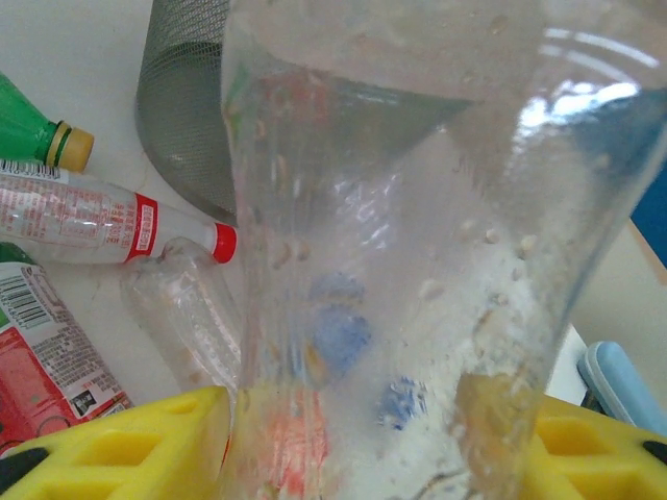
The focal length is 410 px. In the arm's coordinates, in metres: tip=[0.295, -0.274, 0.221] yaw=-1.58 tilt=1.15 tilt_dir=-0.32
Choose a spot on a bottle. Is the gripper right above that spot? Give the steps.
Bottle: at (66, 216)
Where the gripper would land: (142, 480)
Error right in the image ≈ -0.083 m
Error up in the image ≈ 0.121 m
Image right, in the arm's axes = (cos(yaw), sin(yaw)) = (cos(-1.58), sin(-1.58)) = (-0.009, -1.000)
Image up, in the arm's axes = (-sin(yaw), cos(yaw)) = (1.000, -0.009)
Move = error right × image right + error up × image up = -0.083 × (-0.009, -1.000) + 0.121 × (1.000, -0.009) = (0.122, 0.082) m
Goal = tip + move = (0.295, -0.274) + (0.122, 0.082) = (0.417, -0.192) m
Length of the move = √(0.122² + 0.082²) = 0.147 m
Lined up (within 0.02 m)? 0.147 ≥ 0.02, so no
